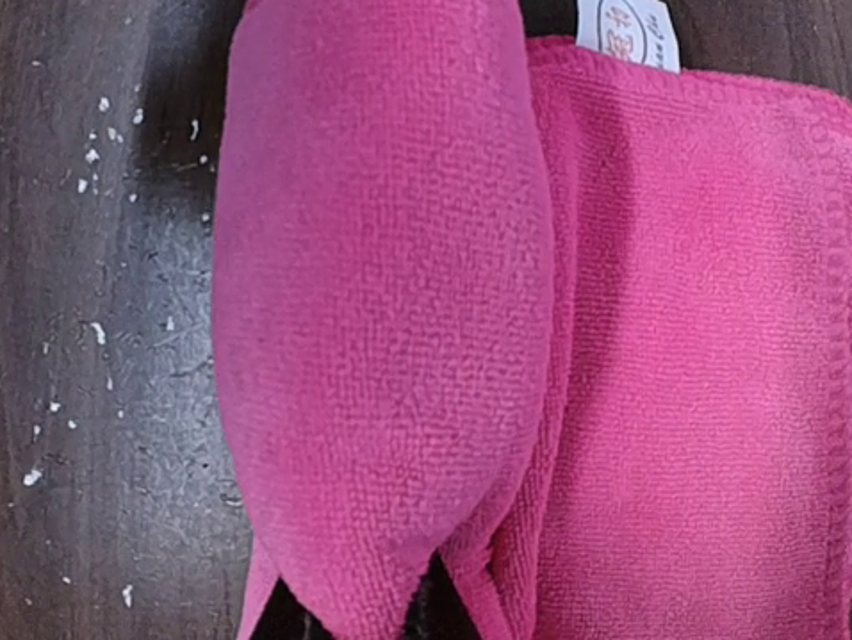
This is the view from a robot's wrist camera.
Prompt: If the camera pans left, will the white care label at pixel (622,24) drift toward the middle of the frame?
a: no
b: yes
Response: a

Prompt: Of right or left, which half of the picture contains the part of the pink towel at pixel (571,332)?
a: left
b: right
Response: b

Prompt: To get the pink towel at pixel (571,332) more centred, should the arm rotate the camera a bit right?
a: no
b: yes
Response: b

